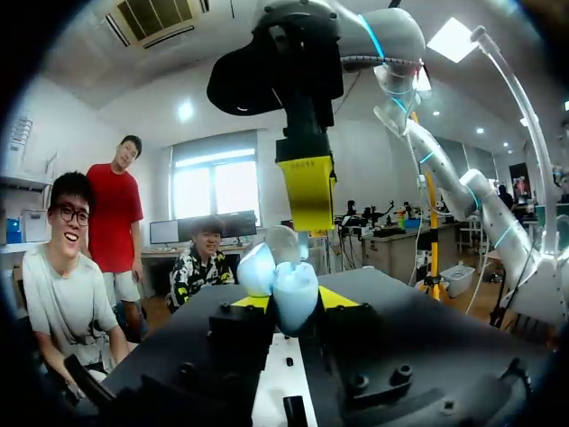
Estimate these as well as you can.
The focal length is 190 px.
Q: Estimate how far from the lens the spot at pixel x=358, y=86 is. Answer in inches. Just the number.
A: 72.5
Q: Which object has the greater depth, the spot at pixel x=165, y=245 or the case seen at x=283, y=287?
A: spot at pixel x=165, y=245
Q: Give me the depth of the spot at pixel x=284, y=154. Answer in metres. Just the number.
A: 0.088
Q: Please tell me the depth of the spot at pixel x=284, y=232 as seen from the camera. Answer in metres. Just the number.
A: 1.351
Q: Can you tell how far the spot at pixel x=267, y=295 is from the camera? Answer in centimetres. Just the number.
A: 9.7
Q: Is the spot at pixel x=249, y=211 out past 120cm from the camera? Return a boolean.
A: true
